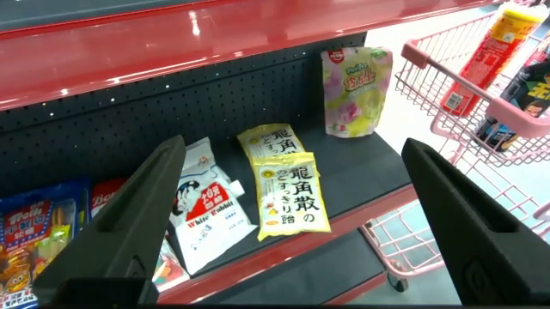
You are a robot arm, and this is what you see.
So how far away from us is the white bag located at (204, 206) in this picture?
Approximately 50.3 cm

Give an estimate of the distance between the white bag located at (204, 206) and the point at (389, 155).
Approximately 42.5 cm

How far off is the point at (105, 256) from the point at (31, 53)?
Approximately 15.7 cm

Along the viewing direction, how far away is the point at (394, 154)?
Approximately 64.9 cm

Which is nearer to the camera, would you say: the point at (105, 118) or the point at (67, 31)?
The point at (67, 31)

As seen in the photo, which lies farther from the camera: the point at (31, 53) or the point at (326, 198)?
The point at (326, 198)

